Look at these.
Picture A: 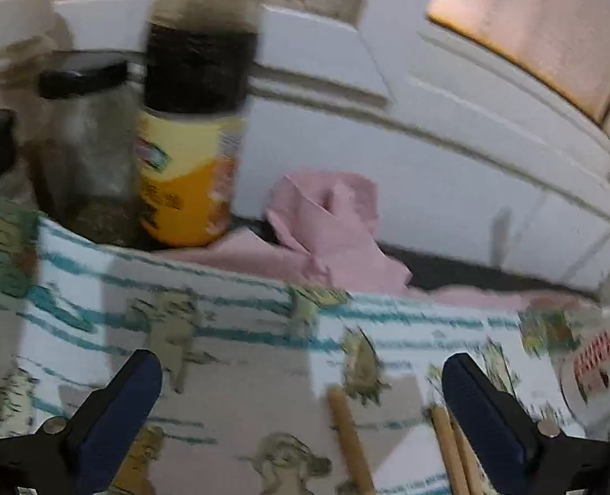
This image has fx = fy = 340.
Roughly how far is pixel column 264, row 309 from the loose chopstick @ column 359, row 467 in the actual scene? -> 90mm.
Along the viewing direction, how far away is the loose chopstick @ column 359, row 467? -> 135mm.
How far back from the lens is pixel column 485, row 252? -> 279mm.
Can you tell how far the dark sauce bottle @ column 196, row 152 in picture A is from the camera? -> 155mm.
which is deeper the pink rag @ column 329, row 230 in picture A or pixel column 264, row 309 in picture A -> The pink rag @ column 329, row 230 in picture A.
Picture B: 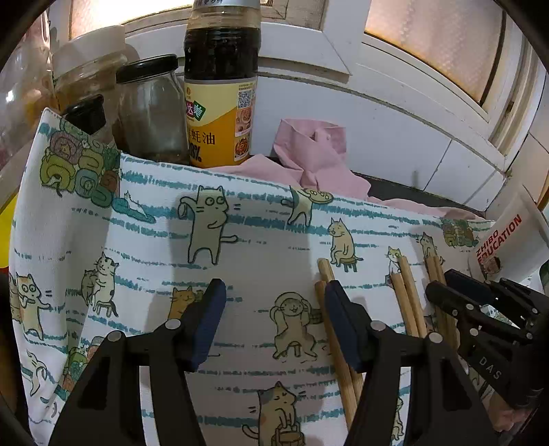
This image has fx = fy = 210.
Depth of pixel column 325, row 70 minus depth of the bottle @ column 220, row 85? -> 41mm.
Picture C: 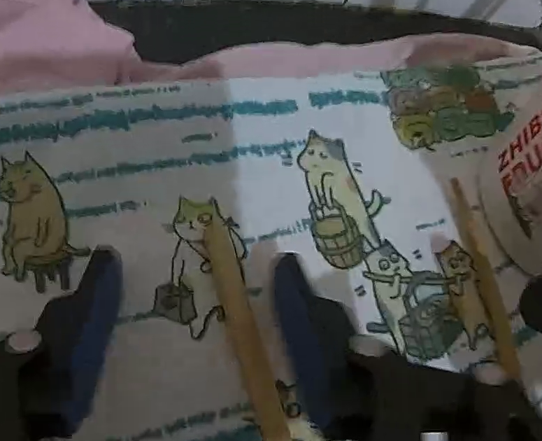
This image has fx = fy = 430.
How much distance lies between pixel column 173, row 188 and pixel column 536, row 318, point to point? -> 131mm.
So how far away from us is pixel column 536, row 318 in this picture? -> 121mm.
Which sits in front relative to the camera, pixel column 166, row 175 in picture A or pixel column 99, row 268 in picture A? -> Pixel column 99, row 268 in picture A.
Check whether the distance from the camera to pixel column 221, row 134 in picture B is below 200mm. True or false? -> True.
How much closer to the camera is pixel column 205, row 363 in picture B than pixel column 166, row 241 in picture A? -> 93mm.
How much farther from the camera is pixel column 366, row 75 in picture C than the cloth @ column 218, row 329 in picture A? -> 33mm.
